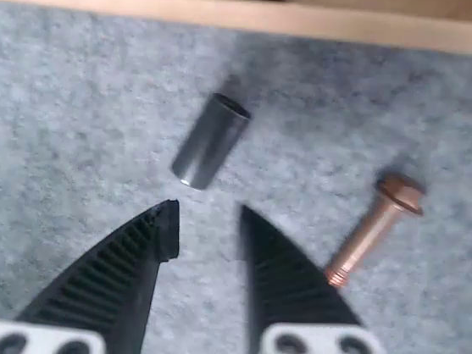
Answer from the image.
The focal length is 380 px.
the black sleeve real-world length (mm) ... 37
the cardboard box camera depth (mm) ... 76
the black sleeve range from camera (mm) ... 140
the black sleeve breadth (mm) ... 17
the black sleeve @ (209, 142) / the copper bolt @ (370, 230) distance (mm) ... 74
